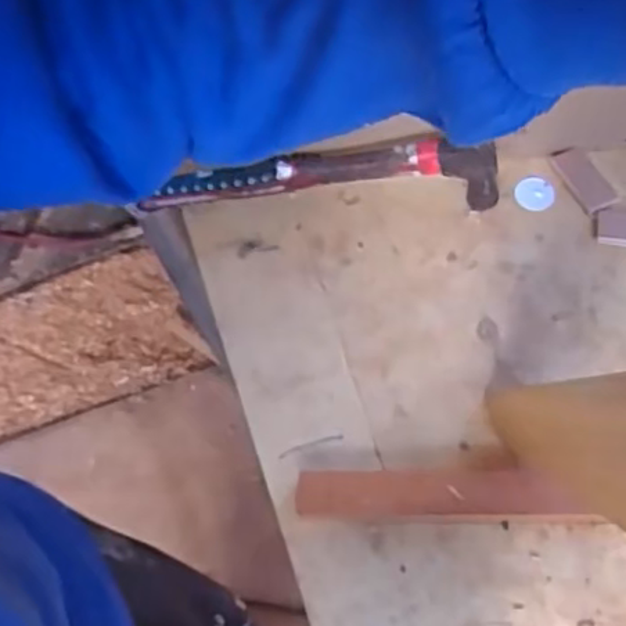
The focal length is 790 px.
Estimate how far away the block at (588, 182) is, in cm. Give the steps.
Edges: (561, 150), (606, 208)
True size ≈ 6.7 cm
Size in pixels = √((606 - 561)² + (208 - 150)²) = 73 px
Distance = focal length × true size / size in pixels = 790 × 6.7 / 73 = 72.5 cm
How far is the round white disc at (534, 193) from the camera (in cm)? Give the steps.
Edges: (513, 193), (555, 193)
True size ≈ 3.9 cm
Size in pixels = 555 - 513 = 42 px
Distance = focal length × true size / size in pixels = 790 × 3.9 / 42 = 73.4 cm
